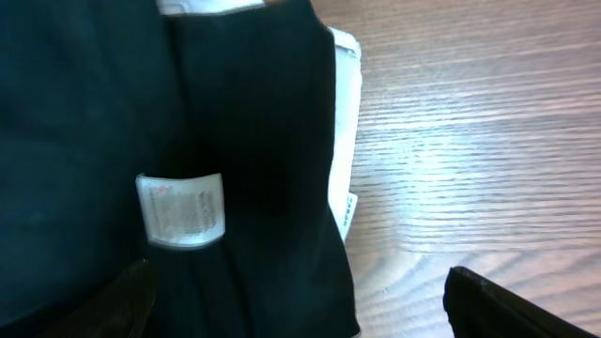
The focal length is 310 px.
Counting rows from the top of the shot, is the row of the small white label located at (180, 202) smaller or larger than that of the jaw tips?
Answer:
The row number is smaller for the small white label located at (180, 202).
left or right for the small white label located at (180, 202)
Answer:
That's left.
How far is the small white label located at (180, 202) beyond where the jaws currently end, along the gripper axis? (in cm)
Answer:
2.6 cm more.
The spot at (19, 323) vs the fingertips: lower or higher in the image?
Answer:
The spot at (19, 323) is lower in the image.
